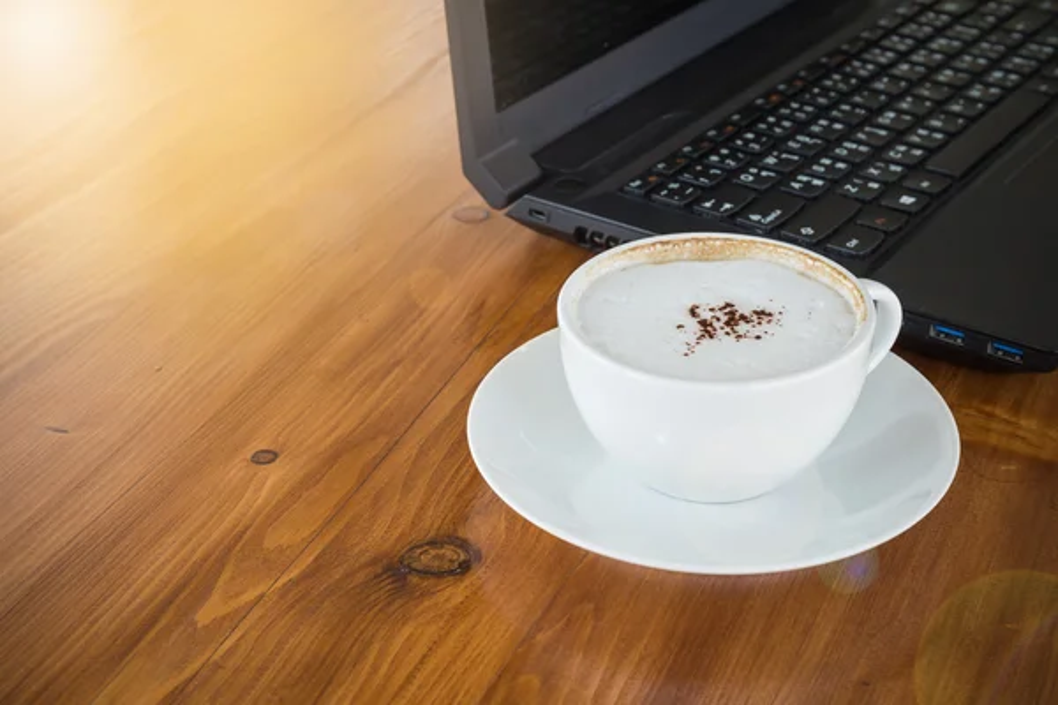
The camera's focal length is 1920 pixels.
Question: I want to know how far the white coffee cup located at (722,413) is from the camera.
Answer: 59.5 cm

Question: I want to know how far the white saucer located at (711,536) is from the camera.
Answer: 61.0 cm

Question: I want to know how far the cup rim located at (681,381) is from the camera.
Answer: 59.1 cm

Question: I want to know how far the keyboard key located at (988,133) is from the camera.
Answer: 87.1 cm

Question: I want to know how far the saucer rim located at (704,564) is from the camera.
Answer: 58.7 cm

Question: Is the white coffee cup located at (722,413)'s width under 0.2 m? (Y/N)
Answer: Y

